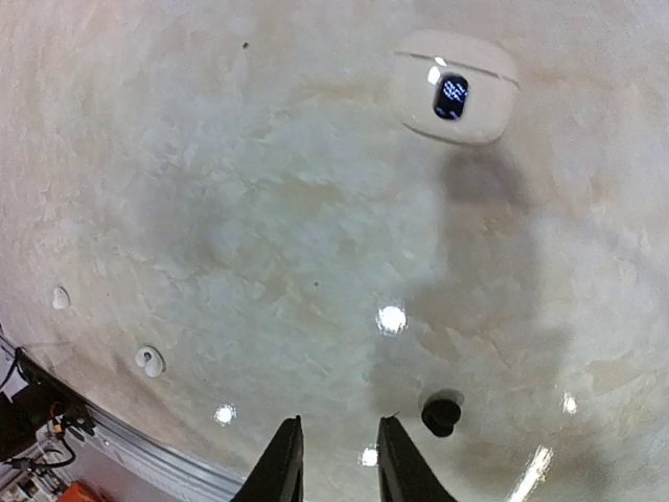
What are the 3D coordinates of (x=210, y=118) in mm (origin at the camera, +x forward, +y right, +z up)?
(181, -70, 73)

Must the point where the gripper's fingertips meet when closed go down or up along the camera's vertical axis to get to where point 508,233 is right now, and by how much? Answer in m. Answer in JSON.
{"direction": "up", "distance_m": 0.060}

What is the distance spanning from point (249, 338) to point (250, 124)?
131 mm

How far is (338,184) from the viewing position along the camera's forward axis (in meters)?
0.172

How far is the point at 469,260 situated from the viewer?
0.164 metres

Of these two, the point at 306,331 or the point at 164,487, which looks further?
the point at 164,487

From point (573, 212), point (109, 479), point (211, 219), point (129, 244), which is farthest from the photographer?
point (109, 479)

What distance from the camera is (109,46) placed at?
0.614 ft

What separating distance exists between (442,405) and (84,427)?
18.88 inches

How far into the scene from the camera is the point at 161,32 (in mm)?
173

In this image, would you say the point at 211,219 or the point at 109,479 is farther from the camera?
the point at 109,479

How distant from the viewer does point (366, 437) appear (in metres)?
0.220

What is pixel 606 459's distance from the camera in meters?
0.172

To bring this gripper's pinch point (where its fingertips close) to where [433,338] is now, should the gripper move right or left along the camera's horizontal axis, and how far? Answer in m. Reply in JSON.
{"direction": "right", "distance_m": 0.051}

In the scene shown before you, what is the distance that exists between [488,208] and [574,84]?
0.073 meters

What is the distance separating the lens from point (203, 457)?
0.973 feet

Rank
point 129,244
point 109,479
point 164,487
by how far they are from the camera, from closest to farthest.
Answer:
point 129,244 < point 164,487 < point 109,479

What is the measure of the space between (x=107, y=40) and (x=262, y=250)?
192mm

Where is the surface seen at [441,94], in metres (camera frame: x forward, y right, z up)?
(0.125, 0.041, 0.060)

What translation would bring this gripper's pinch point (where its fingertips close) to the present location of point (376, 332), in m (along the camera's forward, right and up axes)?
(0.098, 0.021, 0.007)

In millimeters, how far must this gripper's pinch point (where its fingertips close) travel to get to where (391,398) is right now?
121

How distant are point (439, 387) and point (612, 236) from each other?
0.126m

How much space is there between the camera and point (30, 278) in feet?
1.022

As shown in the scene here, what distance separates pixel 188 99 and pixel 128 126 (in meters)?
0.057

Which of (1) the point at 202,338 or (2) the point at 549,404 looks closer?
(2) the point at 549,404

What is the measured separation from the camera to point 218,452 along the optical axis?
28.3 cm

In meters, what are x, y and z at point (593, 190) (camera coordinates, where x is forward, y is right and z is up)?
(0.135, 0.120, 0.027)
